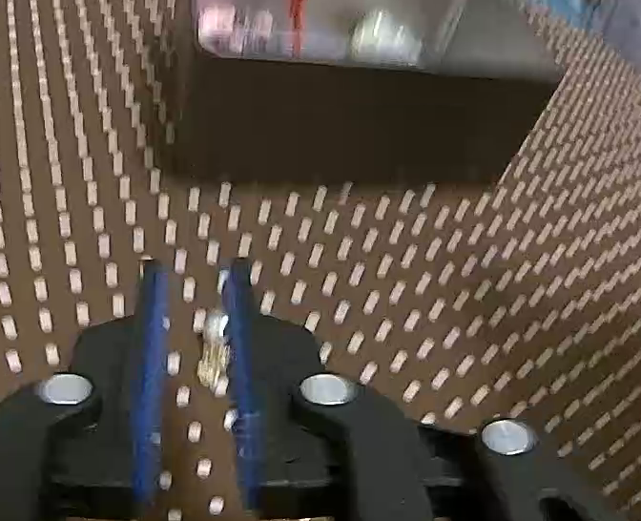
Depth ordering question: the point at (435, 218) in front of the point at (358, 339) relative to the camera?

no

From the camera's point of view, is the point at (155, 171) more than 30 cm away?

no

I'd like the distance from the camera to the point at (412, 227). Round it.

approximately 24 cm

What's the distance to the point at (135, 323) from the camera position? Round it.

approximately 10 cm

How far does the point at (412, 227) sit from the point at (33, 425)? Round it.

approximately 18 cm

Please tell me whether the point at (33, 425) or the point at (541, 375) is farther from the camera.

the point at (541, 375)

